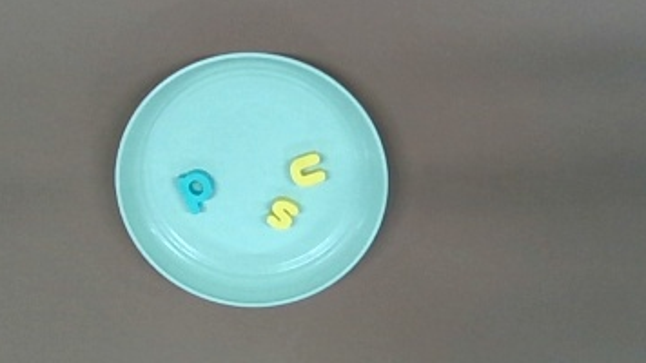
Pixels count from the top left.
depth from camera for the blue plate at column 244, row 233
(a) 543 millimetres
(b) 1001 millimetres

a

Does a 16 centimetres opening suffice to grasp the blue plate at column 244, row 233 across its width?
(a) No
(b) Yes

a

